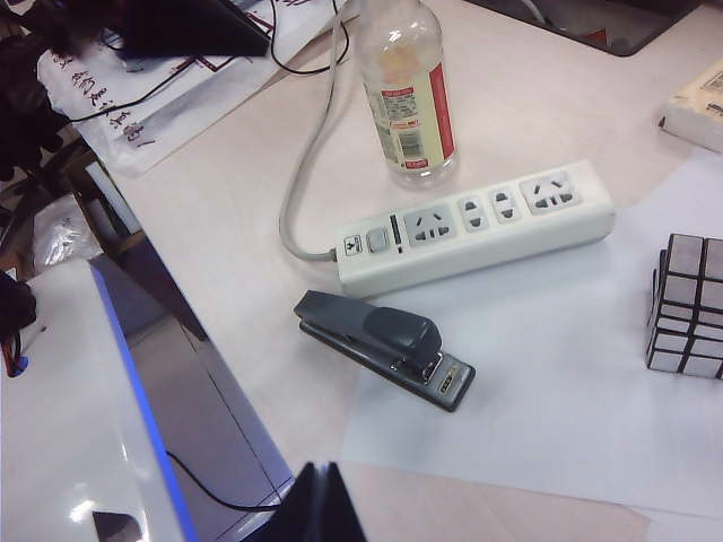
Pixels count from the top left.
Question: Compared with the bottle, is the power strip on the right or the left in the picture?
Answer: right

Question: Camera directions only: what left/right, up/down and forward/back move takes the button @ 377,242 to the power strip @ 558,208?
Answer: right: 12.5 centimetres, then up: 2.2 centimetres, then back: 2.2 centimetres

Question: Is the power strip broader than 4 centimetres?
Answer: yes

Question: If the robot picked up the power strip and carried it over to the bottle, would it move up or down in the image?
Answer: up

